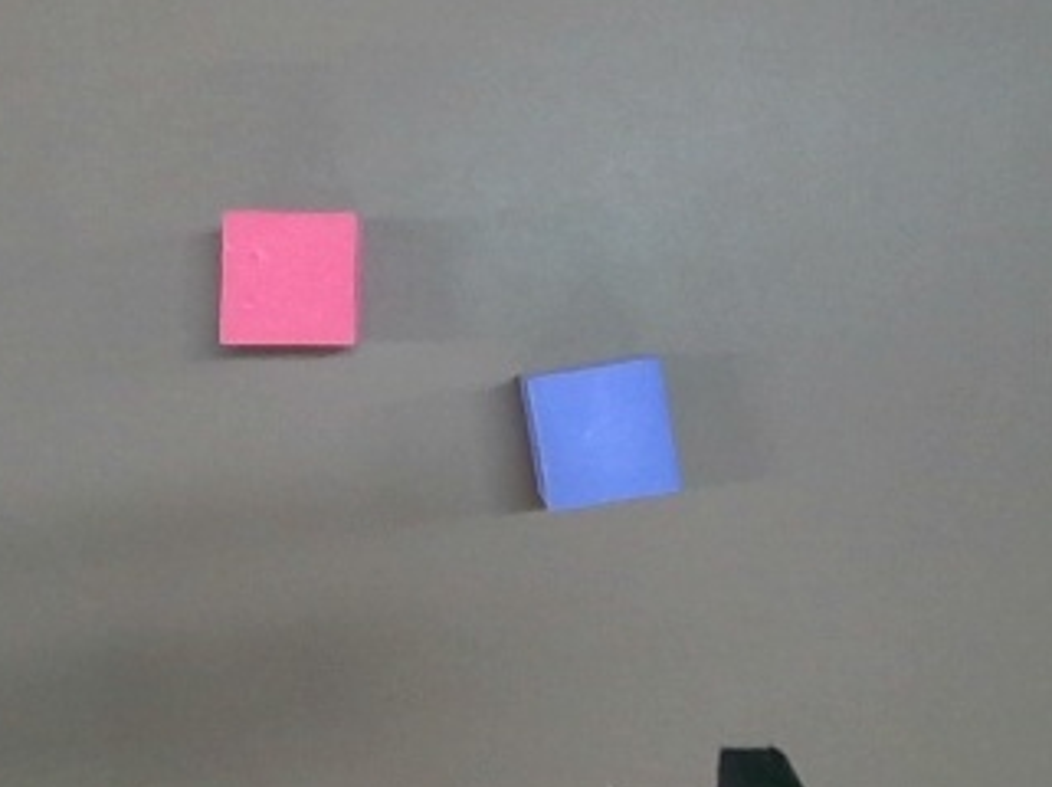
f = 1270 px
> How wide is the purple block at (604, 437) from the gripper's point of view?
Approximately 60 millimetres
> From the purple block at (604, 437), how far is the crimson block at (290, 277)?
Approximately 155 millimetres
